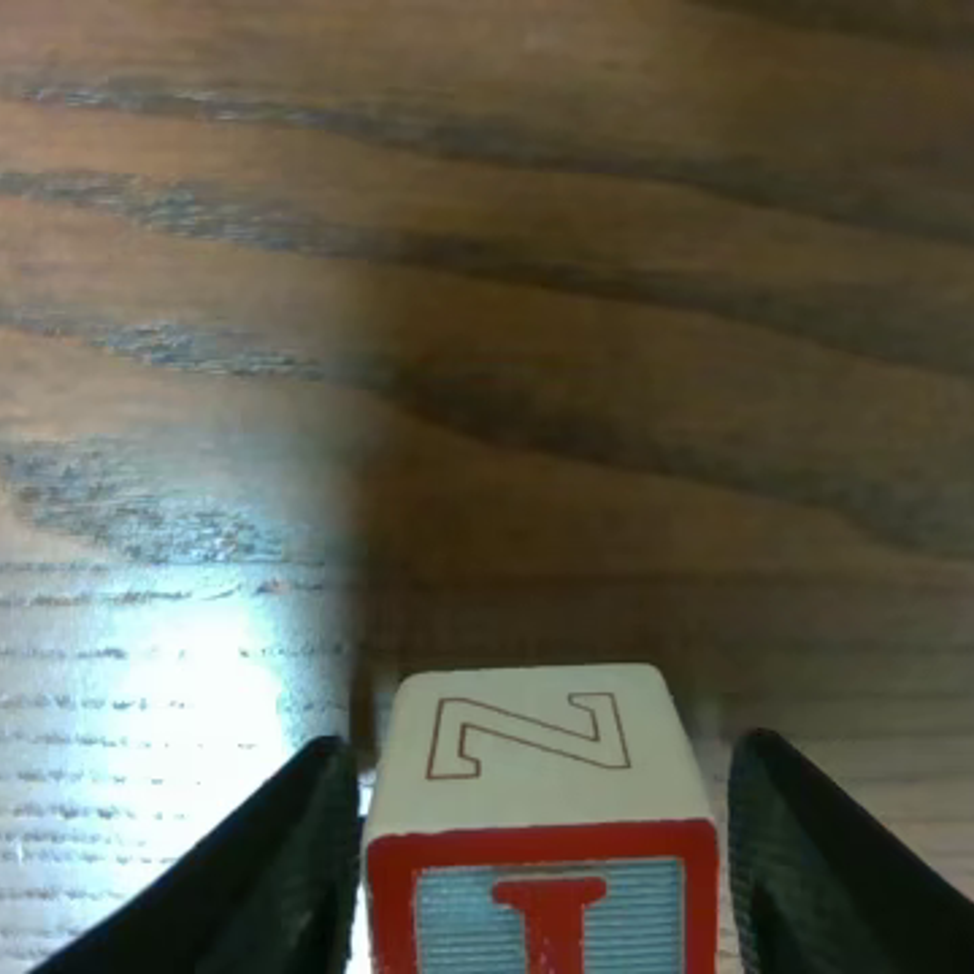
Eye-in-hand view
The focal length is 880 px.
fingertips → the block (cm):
2.3
